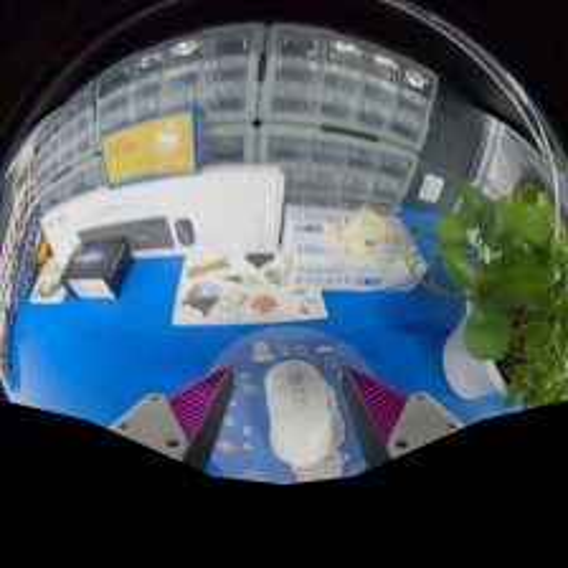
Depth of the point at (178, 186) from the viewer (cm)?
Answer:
Approx. 25.2 centimetres.
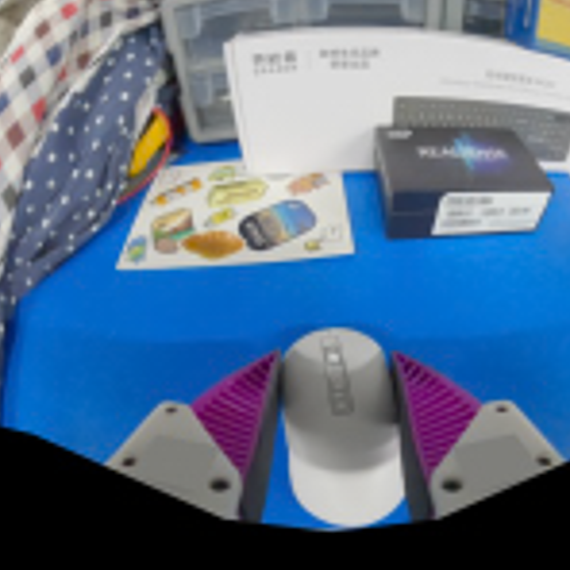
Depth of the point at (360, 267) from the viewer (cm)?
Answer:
Approx. 24.7 centimetres.
